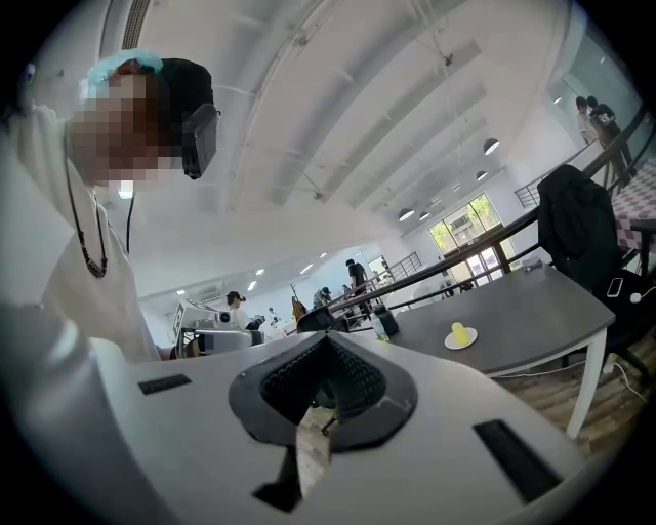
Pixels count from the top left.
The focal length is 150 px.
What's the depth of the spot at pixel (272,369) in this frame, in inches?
2.4 in
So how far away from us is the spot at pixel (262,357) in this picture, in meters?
0.070 m
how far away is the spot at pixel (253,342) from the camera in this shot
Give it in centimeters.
17.0 cm
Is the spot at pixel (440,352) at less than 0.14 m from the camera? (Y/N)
N
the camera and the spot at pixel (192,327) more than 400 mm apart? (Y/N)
N
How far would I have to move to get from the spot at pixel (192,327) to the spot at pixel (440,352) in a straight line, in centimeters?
51.4 cm
